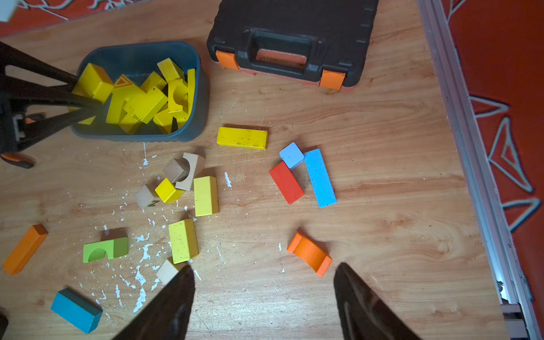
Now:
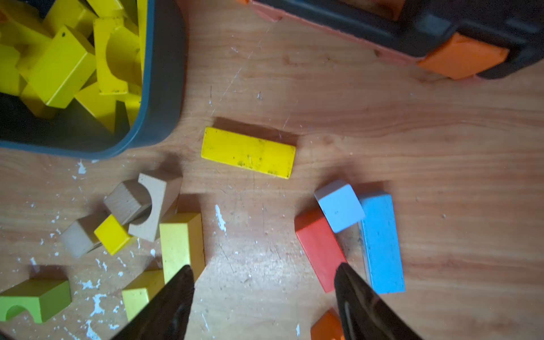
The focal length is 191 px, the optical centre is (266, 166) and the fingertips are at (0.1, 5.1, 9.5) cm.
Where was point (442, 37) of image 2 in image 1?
[318, 71]
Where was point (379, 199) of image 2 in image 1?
[313, 151]
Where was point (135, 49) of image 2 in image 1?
[184, 93]
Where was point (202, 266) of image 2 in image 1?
[217, 211]
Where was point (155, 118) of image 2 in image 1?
[194, 121]
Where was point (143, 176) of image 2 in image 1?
[185, 153]
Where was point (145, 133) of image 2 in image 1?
[189, 128]
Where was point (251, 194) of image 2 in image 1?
[245, 163]
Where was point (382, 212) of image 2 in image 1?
[315, 158]
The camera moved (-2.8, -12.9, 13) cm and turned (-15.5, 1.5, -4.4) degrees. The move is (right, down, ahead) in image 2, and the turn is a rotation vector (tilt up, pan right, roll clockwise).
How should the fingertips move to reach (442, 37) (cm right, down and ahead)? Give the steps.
Same point in image 1: (318, 71)
Lens distortion: small
Without the rotation = (318, 71) rotated by (15.5, -1.5, 4.4) degrees = (333, 1)
Disparity in x = 333 - 442 = -109 px
Pixels from centre = 333 - 266 = 67 px
Depth = (focal length * move right - pixels from centre * move ahead) / disparity = (191 * (-2.8) - 67 * 13) / (-109) = (-534.8 - 871) / (-109) = -1405.8 / (-109) = 12.9 cm
Right of the camera: about 12.0 cm
Down from the camera: about -8.2 cm
Offset = (right, down, depth) - fingertips = (12.0, -8.2, 12.9) - (0.1, 5.1, 9.5) = (11.9, -13.3, 3.4) cm
Would the fingertips close on that exact spot? no
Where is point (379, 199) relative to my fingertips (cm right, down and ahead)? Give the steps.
Same point in image 1: (313, 151)
Lens distortion: small
Without the rotation = (313, 151) rotated by (15.5, -1.5, 4.4) degrees = (313, 101)
Disparity in y = 101 - 199 = -98 px
Pixels from centre = 101 - 166 = -65 px
Depth = (focal length * move down - pixels from centre * move ahead) / disparity = (191 * (-12.9) - (-65) * 13) / (-98) = (-2463.9 - (-845)) / (-98) = -1618.9 / (-98) = 16.5 cm
Right of the camera: about 9.8 cm
Down from the camera: about 2.6 cm
Offset = (right, down, depth) - fingertips = (9.8, 2.6, 16.5) - (0.1, 5.1, 9.5) = (9.7, -2.5, 7.0) cm
Would the fingertips close on that exact spot? no
